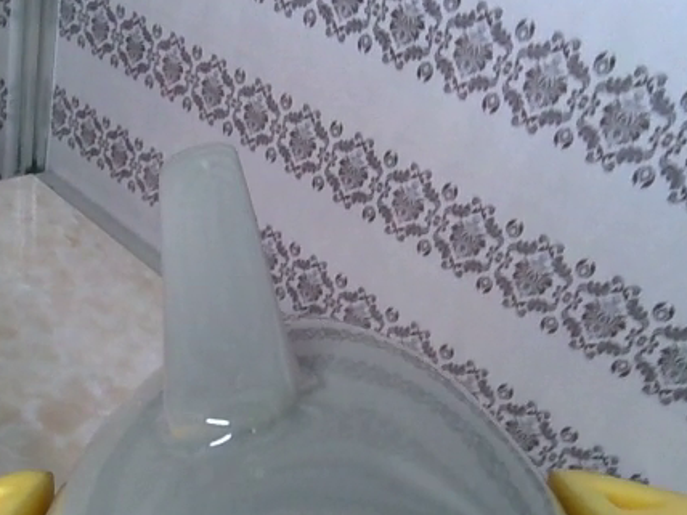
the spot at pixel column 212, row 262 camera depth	0.075 metres.
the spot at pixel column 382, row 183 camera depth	0.561 metres.
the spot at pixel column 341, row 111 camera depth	0.564 metres.
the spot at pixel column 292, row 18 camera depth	0.563 metres.
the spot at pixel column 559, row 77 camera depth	0.462 metres.
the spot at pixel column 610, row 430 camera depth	0.513 metres.
